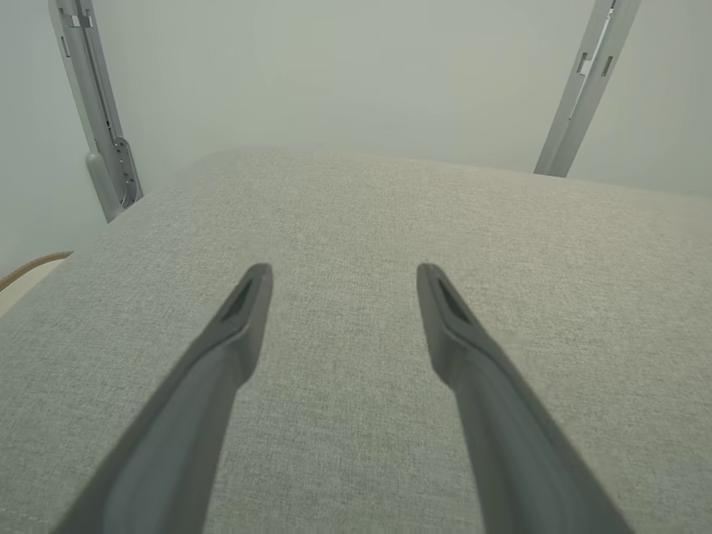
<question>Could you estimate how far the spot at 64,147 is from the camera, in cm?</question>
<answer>approx. 63.3 centimetres</answer>
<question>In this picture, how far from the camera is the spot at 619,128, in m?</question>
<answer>approx. 0.735 metres</answer>
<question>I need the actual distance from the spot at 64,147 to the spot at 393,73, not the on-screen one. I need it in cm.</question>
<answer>approx. 65.2 centimetres</answer>
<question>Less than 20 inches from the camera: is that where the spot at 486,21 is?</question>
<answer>no</answer>
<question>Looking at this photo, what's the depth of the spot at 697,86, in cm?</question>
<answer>approx. 67.4 centimetres</answer>
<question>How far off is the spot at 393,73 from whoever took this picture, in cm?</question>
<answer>approx. 70.8 centimetres</answer>
